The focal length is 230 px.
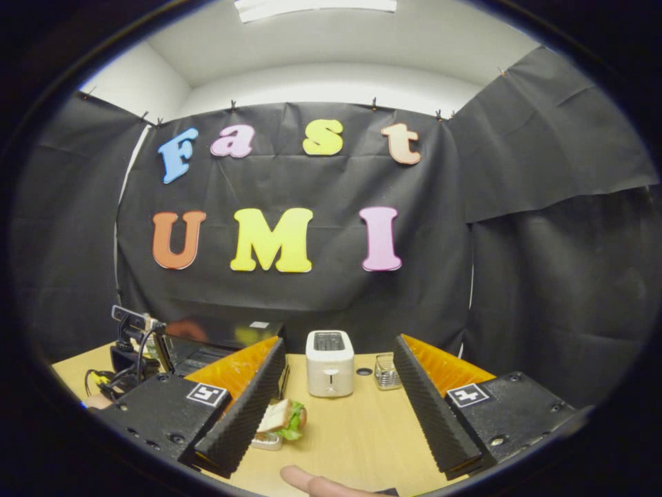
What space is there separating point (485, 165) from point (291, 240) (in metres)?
0.95

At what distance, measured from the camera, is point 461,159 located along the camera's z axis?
0.91 meters

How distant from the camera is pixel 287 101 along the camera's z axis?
39.63 inches

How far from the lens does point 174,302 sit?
2.730ft

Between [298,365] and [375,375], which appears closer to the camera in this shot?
[375,375]

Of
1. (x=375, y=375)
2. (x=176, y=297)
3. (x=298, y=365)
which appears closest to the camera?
(x=375, y=375)

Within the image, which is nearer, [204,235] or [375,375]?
[375,375]

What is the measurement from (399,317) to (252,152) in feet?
3.69

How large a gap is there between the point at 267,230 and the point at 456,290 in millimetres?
909

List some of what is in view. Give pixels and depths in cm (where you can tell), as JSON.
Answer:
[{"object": "sandwich", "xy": [281, 419]}, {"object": "oven", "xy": [214, 342], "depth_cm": 44.8}]

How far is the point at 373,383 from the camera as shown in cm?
54.2

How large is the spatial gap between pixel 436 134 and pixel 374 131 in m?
0.35

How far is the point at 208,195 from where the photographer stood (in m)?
0.91

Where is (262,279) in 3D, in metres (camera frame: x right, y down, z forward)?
(-0.289, 0.146, 0.890)

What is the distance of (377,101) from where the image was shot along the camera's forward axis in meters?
1.04

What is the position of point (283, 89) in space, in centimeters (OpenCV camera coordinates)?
(-30.5, -116.1, 103.1)

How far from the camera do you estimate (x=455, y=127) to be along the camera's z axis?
920 millimetres

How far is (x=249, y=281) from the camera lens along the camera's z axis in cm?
88.6
